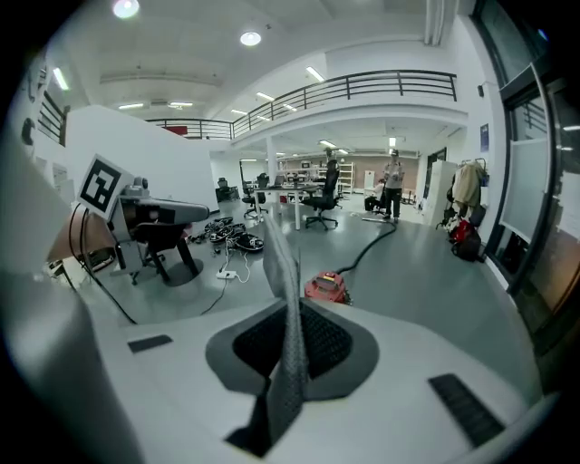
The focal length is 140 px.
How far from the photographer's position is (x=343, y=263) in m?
1.546

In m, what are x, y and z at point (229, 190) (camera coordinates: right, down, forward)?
(-3.346, -2.019, 6.442)

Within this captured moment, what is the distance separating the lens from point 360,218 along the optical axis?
298.0 centimetres

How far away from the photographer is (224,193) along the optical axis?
622.3 centimetres

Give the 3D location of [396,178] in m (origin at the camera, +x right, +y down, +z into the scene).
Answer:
(2.144, -1.086, 2.404)

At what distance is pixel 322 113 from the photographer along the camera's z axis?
115.04 inches

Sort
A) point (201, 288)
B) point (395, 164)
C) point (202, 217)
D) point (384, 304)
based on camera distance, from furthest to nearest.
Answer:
point (395, 164) > point (201, 288) > point (384, 304) > point (202, 217)

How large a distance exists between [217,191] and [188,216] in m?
7.222

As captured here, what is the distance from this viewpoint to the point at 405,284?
3.679 ft

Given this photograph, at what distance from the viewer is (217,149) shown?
5013 mm

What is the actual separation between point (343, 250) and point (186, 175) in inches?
170.87

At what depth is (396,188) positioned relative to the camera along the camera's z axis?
8.452 ft

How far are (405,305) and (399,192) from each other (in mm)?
2667

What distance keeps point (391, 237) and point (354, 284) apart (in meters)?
1.409

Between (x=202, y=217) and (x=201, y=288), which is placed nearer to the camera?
(x=202, y=217)

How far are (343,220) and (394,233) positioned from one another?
1.068 metres

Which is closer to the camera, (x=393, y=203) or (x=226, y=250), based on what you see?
(x=226, y=250)

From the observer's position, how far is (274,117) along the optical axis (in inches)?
163.07

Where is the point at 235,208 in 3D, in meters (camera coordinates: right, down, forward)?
(-2.135, -0.759, 4.591)

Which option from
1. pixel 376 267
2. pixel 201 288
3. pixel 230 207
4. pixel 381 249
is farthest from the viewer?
pixel 230 207

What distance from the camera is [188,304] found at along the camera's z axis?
3.313 feet

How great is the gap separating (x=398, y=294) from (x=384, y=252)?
771 mm

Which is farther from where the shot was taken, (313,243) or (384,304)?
(313,243)
